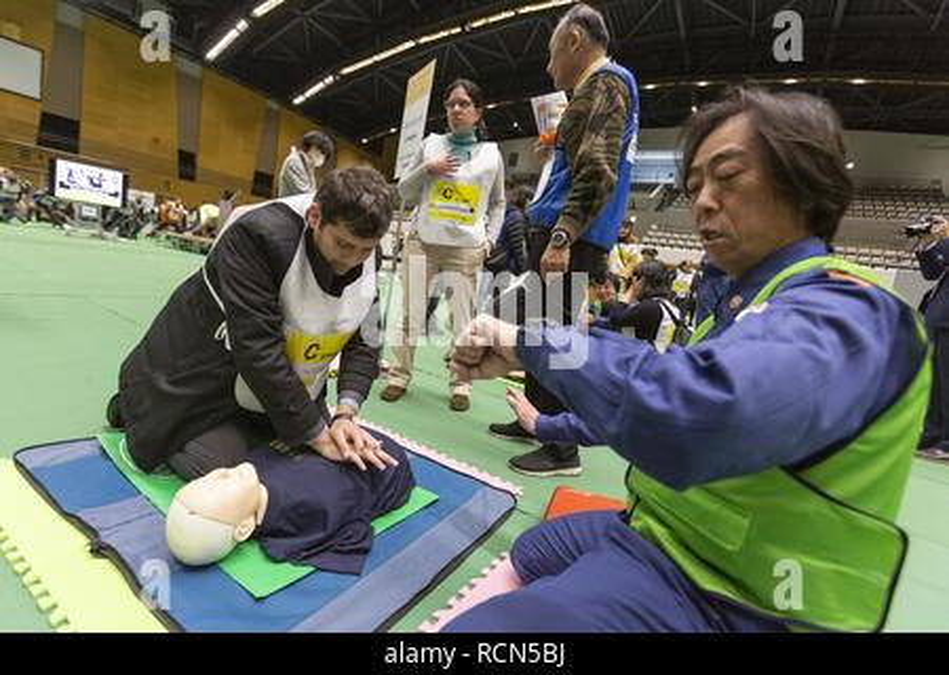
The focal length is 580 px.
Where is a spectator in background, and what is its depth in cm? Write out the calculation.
Location: (450, 226)
Endpoints: (399, 399), (471, 83)
Size in the image = √((471 - 399)² + (399 - 83)²) = 324 px
Actual size ≈ 146.0 cm
Depth = focal length × actual size / size in the image = 580 × 146.0 / 324 = 261.4 cm
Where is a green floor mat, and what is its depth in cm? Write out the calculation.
Location: (247, 551)
Endpoints: (100, 441), (399, 522)
Size in the image = √((399 - 100)² + (522 - 441)²) = 310 px
Actual size ≈ 67.1 cm
Depth = focal length × actual size / size in the image = 580 × 67.1 / 310 = 125.5 cm
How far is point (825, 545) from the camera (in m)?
0.805
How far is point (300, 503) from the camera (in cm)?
132.7
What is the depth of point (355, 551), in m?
1.345
